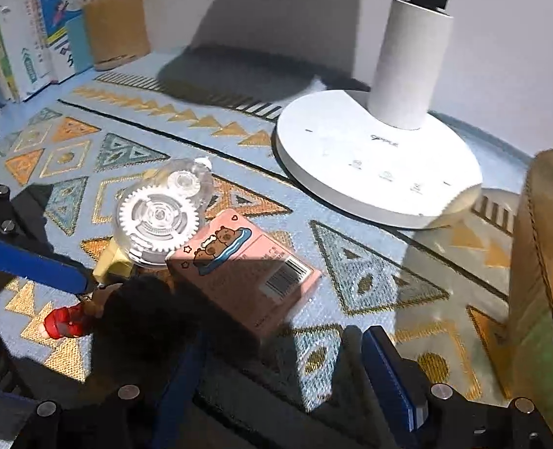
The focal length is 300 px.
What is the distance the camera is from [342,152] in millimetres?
186

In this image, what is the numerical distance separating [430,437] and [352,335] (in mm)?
73

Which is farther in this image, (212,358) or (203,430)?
(212,358)

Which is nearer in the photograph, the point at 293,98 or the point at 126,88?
the point at 293,98

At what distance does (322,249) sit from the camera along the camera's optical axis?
15.6 cm

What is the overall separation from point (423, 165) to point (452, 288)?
0.281ft

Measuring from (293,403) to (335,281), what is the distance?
6.2 cm

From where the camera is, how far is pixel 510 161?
220 mm

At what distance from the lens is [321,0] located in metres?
0.242

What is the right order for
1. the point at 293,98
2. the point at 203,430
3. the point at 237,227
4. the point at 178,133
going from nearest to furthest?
the point at 203,430 → the point at 237,227 → the point at 178,133 → the point at 293,98

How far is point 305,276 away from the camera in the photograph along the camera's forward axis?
0.122 meters

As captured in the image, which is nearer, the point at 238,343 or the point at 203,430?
the point at 203,430

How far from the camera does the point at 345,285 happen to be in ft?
0.465

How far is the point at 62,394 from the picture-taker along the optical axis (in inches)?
3.77

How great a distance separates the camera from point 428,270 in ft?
0.488

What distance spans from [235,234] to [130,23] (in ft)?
1.337

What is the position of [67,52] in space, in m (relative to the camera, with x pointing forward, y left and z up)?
(0.333, 0.326, 0.282)

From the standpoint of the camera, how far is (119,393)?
67 millimetres

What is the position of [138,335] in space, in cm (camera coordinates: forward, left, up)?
(12.0, 6.3, -4.9)

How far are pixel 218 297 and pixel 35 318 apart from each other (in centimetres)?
11.0

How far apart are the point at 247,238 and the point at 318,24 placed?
0.850 ft

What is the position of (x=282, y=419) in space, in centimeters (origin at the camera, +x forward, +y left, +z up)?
(10.0, -0.2, -7.6)

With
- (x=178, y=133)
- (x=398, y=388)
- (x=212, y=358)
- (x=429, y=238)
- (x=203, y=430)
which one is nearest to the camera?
(x=398, y=388)
